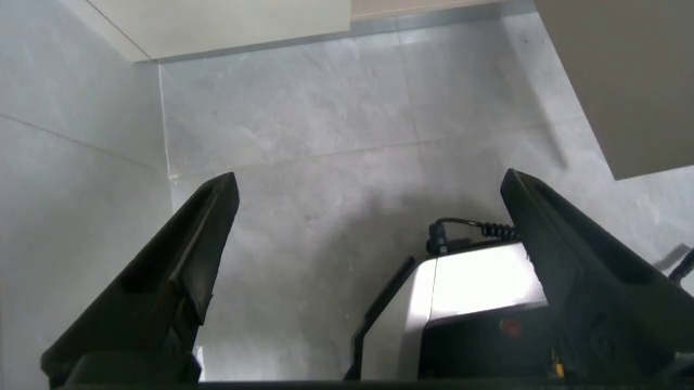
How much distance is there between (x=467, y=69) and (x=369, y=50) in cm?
23.0

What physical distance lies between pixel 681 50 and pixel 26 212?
33.97 inches

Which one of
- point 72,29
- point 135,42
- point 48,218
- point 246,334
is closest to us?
point 48,218

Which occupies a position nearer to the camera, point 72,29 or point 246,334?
point 72,29

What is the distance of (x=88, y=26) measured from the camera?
1.842 feet

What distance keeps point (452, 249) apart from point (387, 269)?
9.49 inches

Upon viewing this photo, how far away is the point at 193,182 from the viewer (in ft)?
2.502

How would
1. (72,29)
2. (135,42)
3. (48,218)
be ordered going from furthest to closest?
(135,42) > (72,29) > (48,218)

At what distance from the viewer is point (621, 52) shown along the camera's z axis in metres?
0.544

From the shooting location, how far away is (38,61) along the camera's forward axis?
46.0cm

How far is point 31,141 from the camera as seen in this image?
43.4 centimetres

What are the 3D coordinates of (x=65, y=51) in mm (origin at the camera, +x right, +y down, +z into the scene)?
(-408, -220, 509)

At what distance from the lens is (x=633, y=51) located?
1.722 ft

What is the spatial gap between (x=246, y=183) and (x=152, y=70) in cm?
31.5

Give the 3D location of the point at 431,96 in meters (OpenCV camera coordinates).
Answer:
(0.196, -0.235, 0.792)

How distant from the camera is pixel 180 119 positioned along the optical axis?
0.780 metres

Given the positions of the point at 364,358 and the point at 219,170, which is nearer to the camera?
the point at 364,358

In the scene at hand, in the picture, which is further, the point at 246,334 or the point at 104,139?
the point at 246,334

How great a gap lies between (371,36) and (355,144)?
258mm

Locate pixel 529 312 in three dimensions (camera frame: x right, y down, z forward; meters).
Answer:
(0.274, 0.165, 0.514)

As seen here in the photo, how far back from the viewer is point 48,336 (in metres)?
0.422

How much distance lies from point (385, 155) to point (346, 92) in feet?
0.550

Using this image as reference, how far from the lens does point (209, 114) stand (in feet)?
2.568
